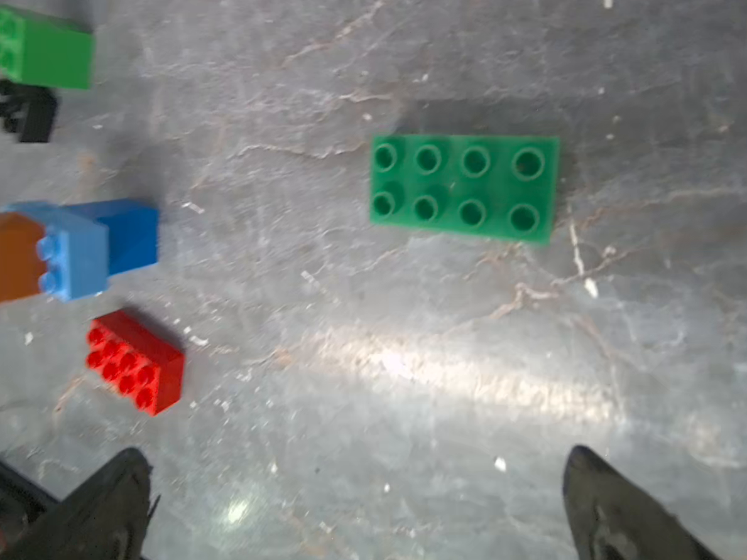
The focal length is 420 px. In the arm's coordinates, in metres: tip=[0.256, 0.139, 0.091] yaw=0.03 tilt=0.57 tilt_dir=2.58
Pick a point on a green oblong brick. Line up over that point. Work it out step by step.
Green oblong brick: pixel (464, 189)
Where the gripper would land: (460, 329)
Gap right in the picture ~ 0.004 m
Gap up in the picture ~ 0.054 m
Picture right, in the arm's axes = (cos(yaw), sin(yaw)) = (cos(0.03), sin(0.03)) = (1.000, 0.030)
Picture up, in the arm's axes = (-sin(yaw), cos(yaw)) = (-0.030, 1.000)
Move = gap right * picture right + gap up * picture up = 0.004 * (1.000, 0.030) + 0.054 * (-0.030, 1.000) = (0.002, 0.054) m
Target = tip + move = (0.256, 0.139) + (0.002, 0.054) = (0.258, 0.193) m
Length of the move = sqrt(0.002**2 + 0.054**2) = 0.054 m
Lined up to begin with (within 0.02 m)? 0.054 >= 0.02, so no
